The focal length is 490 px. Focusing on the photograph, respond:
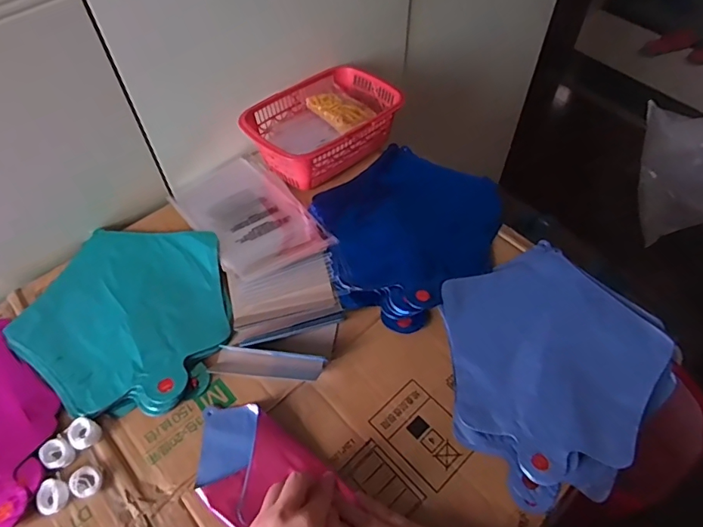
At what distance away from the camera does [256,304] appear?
1.821ft

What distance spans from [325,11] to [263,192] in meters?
0.290

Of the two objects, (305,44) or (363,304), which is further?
(305,44)

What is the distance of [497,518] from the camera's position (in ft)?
1.455

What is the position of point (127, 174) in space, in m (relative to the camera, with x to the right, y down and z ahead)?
(-0.309, -0.124, 0.669)

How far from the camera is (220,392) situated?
50.8 cm

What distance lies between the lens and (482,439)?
478 mm

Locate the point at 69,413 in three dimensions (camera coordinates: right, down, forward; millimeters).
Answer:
(-284, 151, 489)

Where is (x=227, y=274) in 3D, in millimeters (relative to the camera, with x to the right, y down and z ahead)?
(-149, 13, 585)

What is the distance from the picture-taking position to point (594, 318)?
560 mm

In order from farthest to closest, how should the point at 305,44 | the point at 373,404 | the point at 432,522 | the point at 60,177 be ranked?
the point at 305,44 → the point at 60,177 → the point at 373,404 → the point at 432,522

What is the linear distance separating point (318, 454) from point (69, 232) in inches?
17.47

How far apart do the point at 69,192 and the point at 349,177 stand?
0.373m

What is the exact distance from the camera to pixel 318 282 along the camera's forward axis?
578 millimetres

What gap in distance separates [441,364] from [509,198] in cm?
66.9

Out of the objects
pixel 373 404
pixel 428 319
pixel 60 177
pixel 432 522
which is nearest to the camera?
pixel 432 522

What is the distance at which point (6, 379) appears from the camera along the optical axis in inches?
20.08

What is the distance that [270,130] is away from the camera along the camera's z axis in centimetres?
71.1

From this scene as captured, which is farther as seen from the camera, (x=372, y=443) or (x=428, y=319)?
(x=428, y=319)

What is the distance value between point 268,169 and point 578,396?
1.623 ft

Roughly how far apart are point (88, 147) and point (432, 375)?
20.76 inches

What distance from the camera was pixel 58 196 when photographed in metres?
0.630

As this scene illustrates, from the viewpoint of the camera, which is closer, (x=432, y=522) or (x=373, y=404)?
(x=432, y=522)
